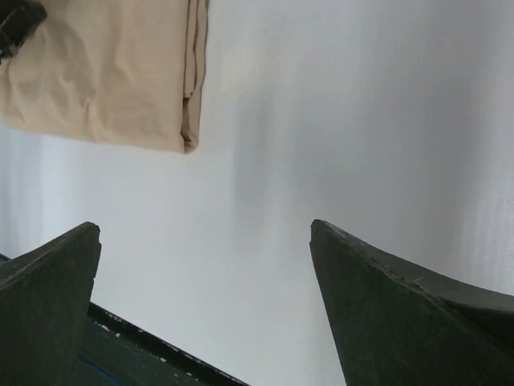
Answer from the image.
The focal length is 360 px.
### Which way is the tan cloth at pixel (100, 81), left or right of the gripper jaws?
left

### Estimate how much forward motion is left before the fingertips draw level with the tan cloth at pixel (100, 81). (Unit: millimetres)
215

